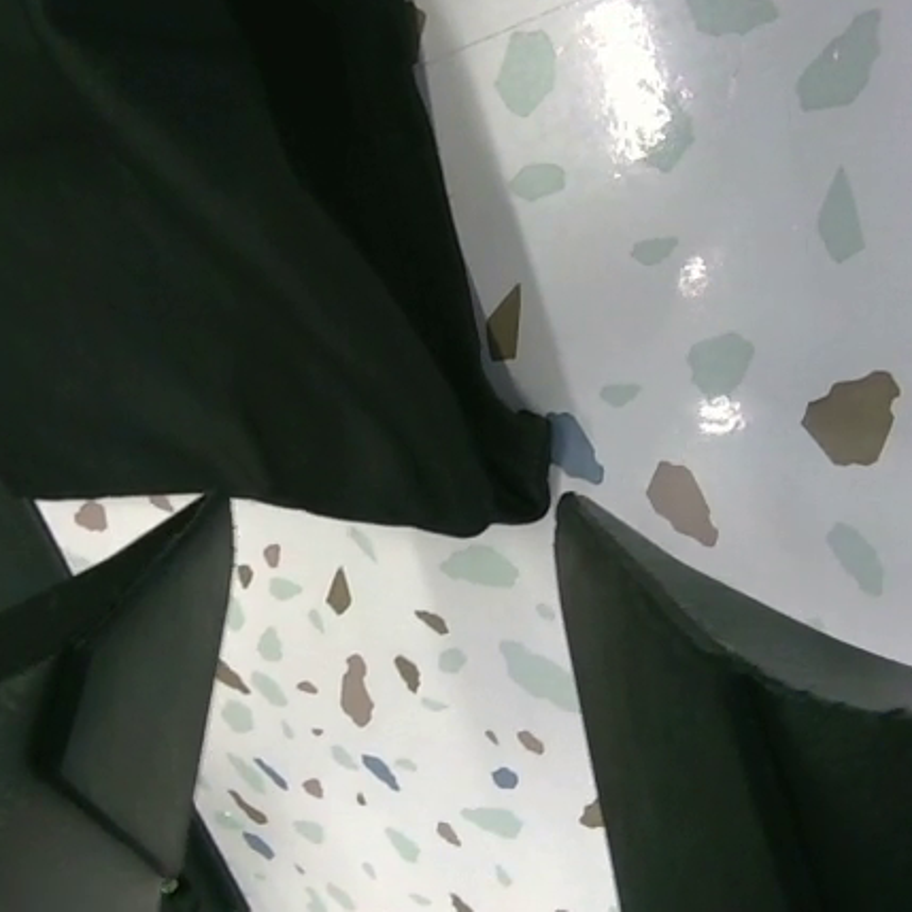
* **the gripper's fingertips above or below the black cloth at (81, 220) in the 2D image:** below
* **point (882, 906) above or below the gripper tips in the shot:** below
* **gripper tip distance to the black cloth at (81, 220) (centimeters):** 11.1
